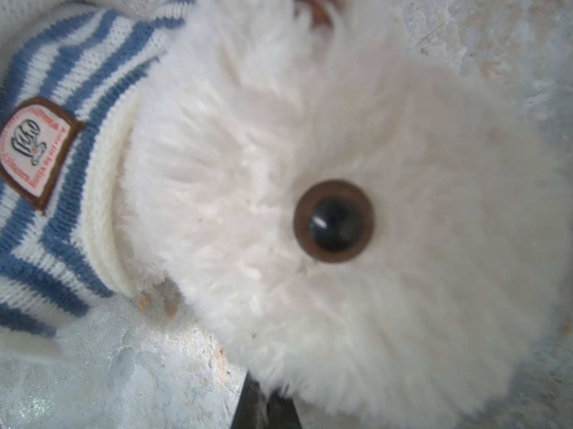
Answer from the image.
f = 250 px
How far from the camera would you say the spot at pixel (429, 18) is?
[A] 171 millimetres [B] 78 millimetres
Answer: A
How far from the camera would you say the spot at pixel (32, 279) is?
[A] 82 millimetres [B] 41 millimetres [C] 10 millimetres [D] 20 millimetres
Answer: A
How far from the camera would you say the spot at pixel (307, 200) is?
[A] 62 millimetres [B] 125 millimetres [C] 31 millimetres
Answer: A
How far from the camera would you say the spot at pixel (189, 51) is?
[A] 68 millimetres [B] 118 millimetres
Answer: A
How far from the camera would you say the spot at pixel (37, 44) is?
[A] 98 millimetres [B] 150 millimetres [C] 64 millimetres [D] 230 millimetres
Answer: A
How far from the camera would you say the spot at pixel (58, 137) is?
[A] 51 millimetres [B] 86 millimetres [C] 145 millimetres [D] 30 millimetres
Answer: B
